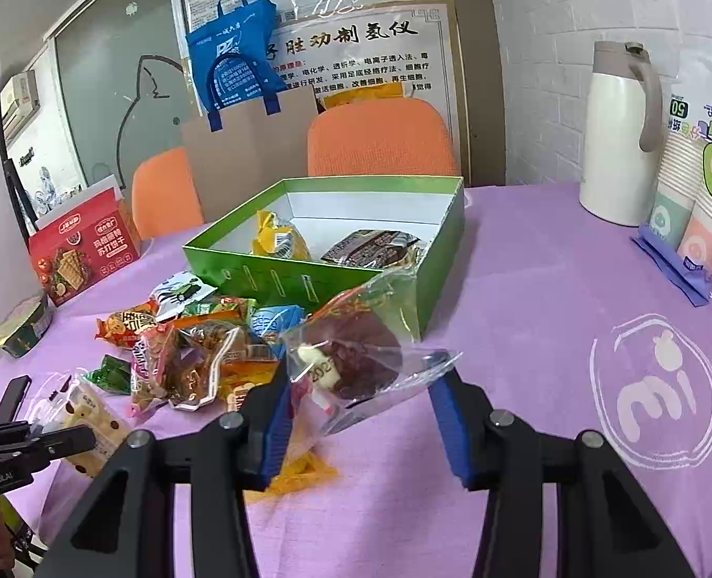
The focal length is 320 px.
Query: Could you check if the white thermos at column 622, row 136 is closer to the camera than 0.13m?
A. No
B. Yes
Result: A.
Query: Who is nearer to the camera, the yellow packet at column 276, row 238 or the chocolate cake at column 360, row 361?
A. the yellow packet
B. the chocolate cake
Result: B.
Query: Which one is more in the foreground, point column 363, row 167 or the green box at column 284, row 277?
A. point column 363, row 167
B. the green box at column 284, row 277
Result: B.
Query: Not the pixel distance, the real one: how far is the chocolate cake at column 360, row 361 from the dark packet at column 373, row 248?
A. 0.23m
B. 0.47m
Result: A.
Query: What is the distance between the white thermos at column 622, row 136 and the green box at column 284, row 277, measured point to point?
A. 0.44m
B. 0.74m
C. 1.26m
D. 0.26m
Result: A.
Query: Which of these two is further from the camera: point column 452, row 513, the dark packet at column 373, row 248?
A. the dark packet at column 373, row 248
B. point column 452, row 513
Result: A.
Query: What's the distance to point column 152, row 242 from the camera position?
A. 0.29m
B. 0.57m
Result: B.
